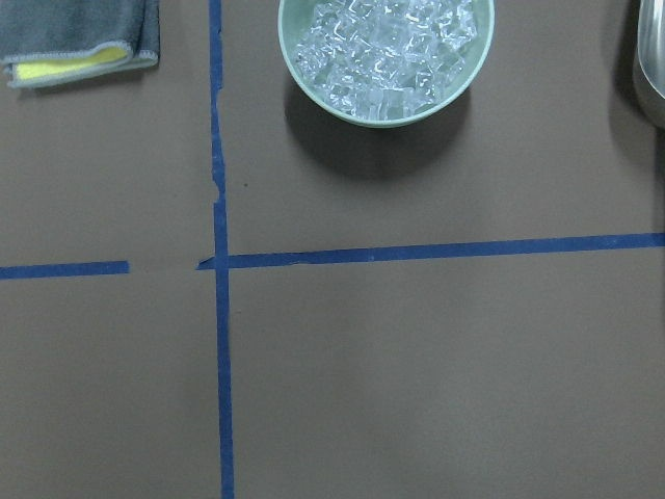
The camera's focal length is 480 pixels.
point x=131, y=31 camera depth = 349 mm
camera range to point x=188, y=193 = 362 mm
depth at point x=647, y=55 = 320 mm
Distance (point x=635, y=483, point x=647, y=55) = 292 mm
